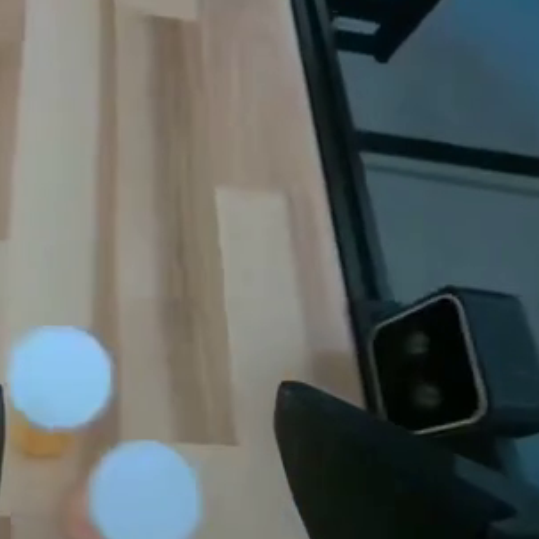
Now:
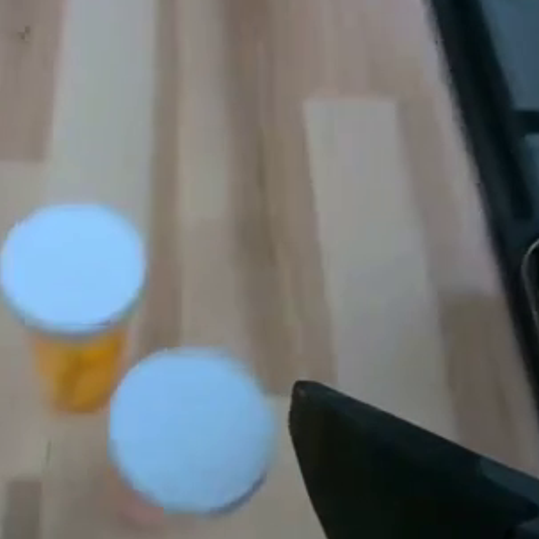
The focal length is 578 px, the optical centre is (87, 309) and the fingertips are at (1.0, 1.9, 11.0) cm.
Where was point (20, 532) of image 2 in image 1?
out of view
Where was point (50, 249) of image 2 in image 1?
[45, 367]
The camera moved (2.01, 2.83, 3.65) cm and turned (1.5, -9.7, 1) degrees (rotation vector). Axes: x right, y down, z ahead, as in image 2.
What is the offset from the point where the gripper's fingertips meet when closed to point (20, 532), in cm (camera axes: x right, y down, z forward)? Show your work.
In image 1: out of view, so can't triangulate
Depth by eye ≈ 14.2 cm
Right of the camera = (x - centre x) * depth / focal length = (20 - 87) * 14.2 / 578 = -1.6 cm
Down from the camera = (y - centre y) * depth / focal length = (532 - 309) * 14.2 / 578 = 5.5 cm
From the fingertips = (right, down, depth) - fingertips = (-1.6, 5.5, 14.2) - (1.0, 1.9, 11.0) = (-2.6, 3.6, 3.2) cm
If I closed now, would that point be between the fingertips? no
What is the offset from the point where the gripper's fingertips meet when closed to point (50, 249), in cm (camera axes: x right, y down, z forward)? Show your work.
In image 1: (45, 367)
Lens distortion: small
Without the rotation = (45, 367) rotated by (-1.5, 9.7, -1) degrees = (144, 382)
Disparity in y = 382 - 249 = 133 px
Pixels from centre = 382 - 309 = 73 px
Depth = (focal length * move down - pixels from centre * move ahead) / disparity = (578 * 2.83 - 73 * 3.65) / 133 = (1635.74 - 266.45) / 133 = 1369.29 / 133 = 10.3 cm
Right of the camera = (x - centre x) * depth / focal length = (50 - 87) * 10.3 / 578 = -0.7 cm
Down from the camera = (y - centre y) * depth / focal length = (249 - 309) * 10.3 / 578 = -1.1 cm
From the fingertips = (right, down, depth) - fingertips = (-0.7, -1.1, 10.3) - (1.0, 1.9, 11.0) = (-1.7, -3.0, -0.7) cm
If I closed now, would that point be between the fingertips? no
